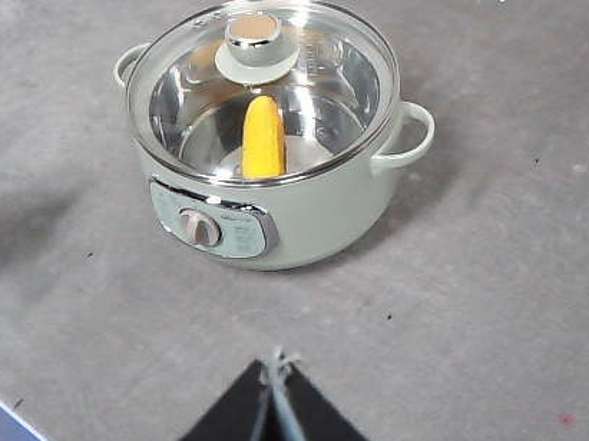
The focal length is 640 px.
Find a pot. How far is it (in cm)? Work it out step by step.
Pixel: (281, 202)
Opposite edges: (145, 174), (400, 89)
Span in pixels = √((400 - 145)² + (174 - 89)²) = 269 px
Real span ≈ 22.7 cm
Distance = focal length × real span / span in pixels = 640 × 22.7 / 269 = 54.0 cm
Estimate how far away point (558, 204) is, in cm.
62.0
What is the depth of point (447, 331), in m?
0.56
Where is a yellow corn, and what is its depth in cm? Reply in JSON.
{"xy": [262, 138], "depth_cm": 59.9}
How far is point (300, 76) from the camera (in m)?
0.62
